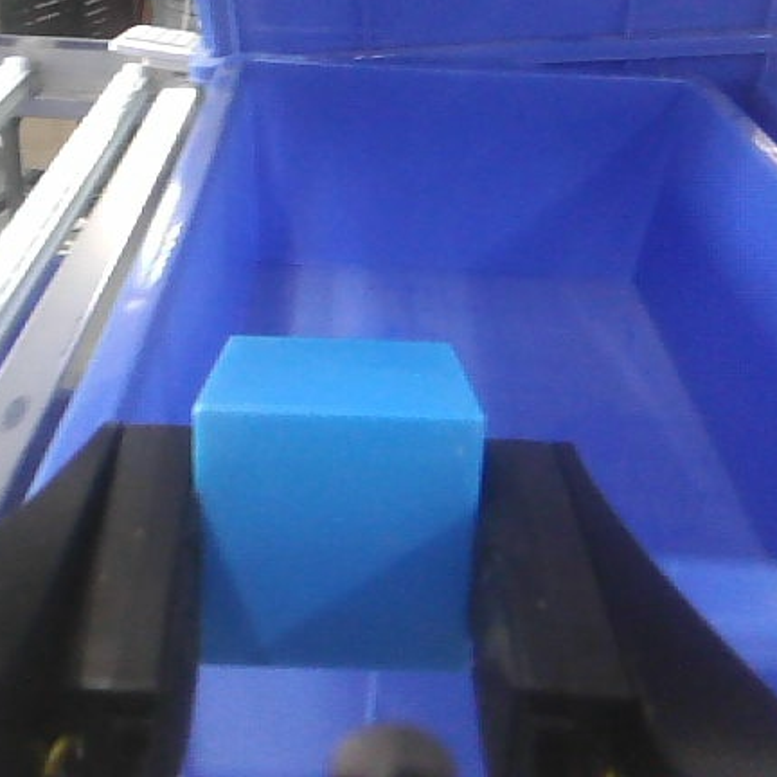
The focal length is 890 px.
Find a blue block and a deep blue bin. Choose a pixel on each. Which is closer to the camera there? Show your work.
Blue block: pixel (337, 508), depth ~ 10.5 cm
Deep blue bin: pixel (513, 258), depth ~ 69.0 cm
Compare the depths: 10.5 < 69.0
Closer: blue block
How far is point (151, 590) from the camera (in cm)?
8.6
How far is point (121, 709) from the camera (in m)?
0.075
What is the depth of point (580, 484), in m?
0.103
